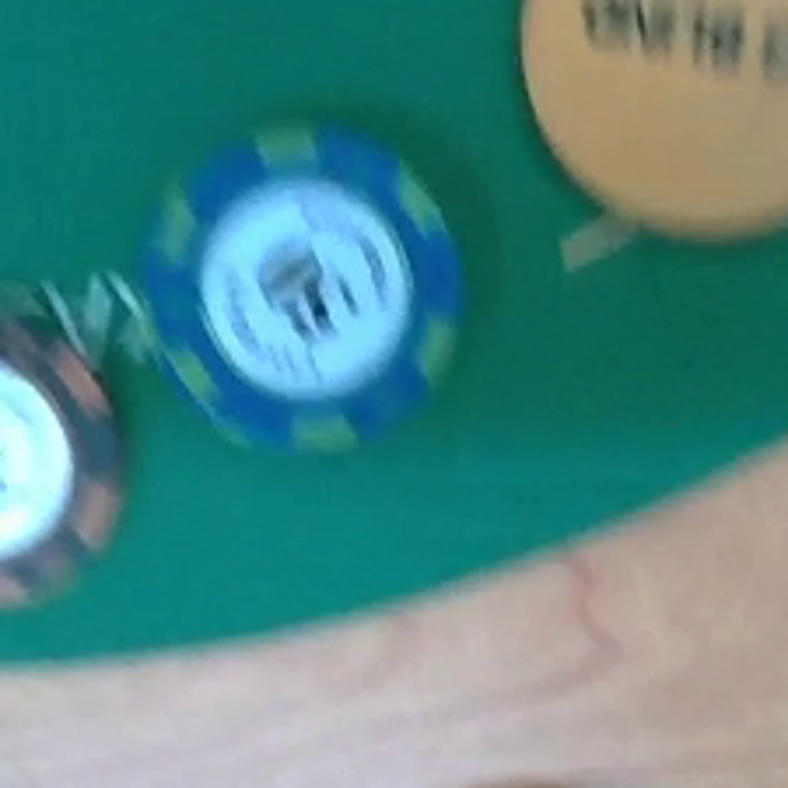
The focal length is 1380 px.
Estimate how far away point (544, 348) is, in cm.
18.6
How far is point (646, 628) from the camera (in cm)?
19.2
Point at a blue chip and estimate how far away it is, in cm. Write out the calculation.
Pixel: (306, 288)
Edge pixels: (232, 147), (375, 432)
Size in pixels = √((375 - 232)² + (432 - 147)²) = 319 px
Actual size ≈ 4.1 cm
Depth = focal length · actual size / size in pixels = 1380 · 4.1 / 319 = 17.7 cm
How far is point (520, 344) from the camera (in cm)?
18.6
